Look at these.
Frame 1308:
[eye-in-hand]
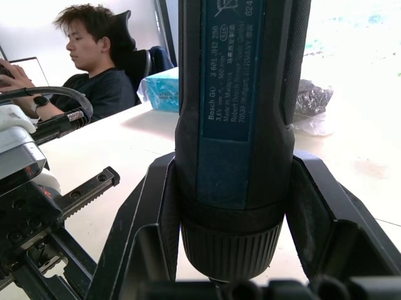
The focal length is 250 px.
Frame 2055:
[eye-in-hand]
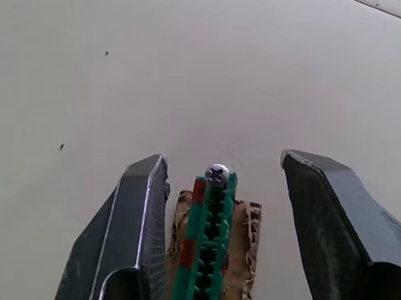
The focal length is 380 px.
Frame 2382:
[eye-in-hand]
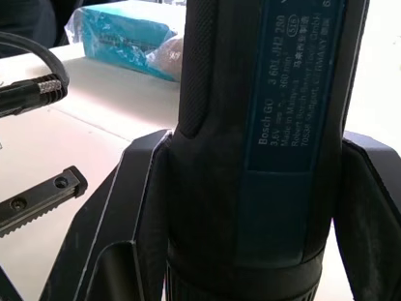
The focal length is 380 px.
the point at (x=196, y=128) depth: 7.4cm
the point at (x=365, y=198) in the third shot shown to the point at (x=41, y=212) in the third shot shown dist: 13.5cm
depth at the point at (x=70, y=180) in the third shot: 17.4cm
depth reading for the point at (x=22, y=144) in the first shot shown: 9.9cm
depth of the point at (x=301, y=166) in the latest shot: 7.3cm
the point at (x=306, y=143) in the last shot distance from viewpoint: 7.1cm
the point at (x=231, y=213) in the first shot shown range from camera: 7.3cm
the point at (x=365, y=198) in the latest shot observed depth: 7.0cm
